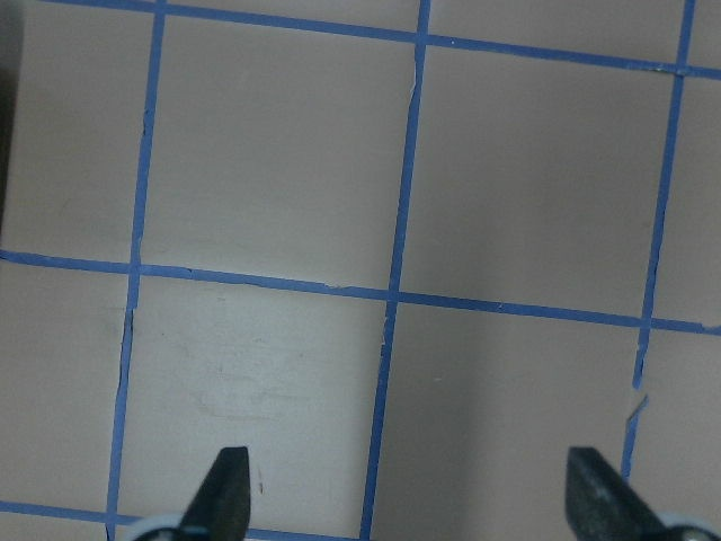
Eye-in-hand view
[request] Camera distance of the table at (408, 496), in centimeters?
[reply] It's about 50.6 centimeters away.
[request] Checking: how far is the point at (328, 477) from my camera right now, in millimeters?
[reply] Looks like 500 millimeters.
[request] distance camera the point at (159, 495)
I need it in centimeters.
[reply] 50.0 centimeters from the camera.
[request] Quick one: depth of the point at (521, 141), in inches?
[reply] 18.6 inches, roughly.
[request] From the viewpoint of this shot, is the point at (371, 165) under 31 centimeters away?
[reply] Nope
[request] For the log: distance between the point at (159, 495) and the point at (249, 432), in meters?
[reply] roughly 0.107 meters
